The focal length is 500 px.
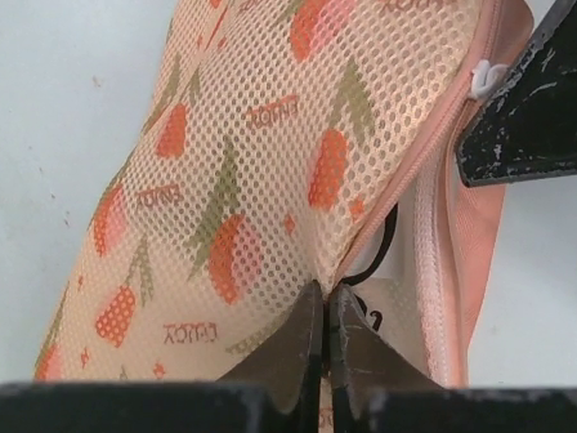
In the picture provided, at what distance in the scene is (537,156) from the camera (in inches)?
4.53

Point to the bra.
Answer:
(393, 302)

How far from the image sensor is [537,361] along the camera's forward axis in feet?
0.715

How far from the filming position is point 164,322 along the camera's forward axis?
0.175m

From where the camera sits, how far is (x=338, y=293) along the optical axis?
0.133 m

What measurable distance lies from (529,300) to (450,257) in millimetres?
100

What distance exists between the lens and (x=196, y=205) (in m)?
0.174

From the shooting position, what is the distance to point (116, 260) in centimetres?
19.2

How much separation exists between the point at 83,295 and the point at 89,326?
0.013 m

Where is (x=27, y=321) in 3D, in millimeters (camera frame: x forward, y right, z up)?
(251, -125, -51)

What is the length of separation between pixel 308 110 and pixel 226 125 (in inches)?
1.31

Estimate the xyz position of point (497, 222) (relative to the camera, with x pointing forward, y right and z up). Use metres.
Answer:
(0.227, 0.098, -0.003)

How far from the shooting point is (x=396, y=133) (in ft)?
0.426

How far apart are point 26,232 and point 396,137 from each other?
0.206 meters

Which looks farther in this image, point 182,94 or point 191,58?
point 191,58

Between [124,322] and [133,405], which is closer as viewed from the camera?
[133,405]

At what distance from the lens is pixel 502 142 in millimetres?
120

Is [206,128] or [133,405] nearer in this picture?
[133,405]
